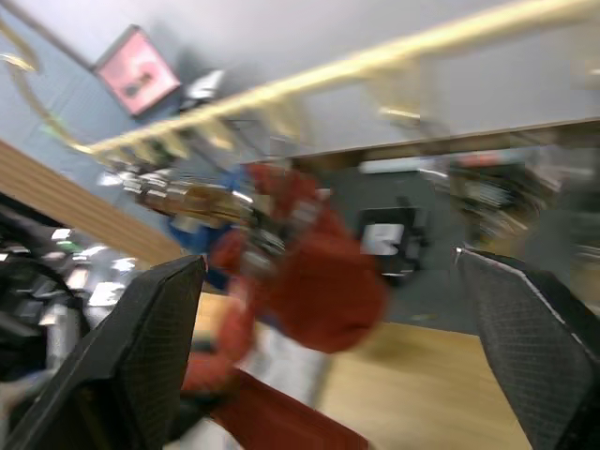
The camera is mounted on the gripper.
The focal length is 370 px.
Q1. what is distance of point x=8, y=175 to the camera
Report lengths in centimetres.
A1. 35.3 cm

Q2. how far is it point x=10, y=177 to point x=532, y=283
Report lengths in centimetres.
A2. 43.7 cm

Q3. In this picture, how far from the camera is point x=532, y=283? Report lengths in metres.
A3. 0.074 m

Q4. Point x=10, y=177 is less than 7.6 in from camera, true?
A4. No

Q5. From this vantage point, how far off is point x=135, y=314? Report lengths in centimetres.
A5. 6.9 cm

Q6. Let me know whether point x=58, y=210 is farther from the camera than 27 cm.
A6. Yes

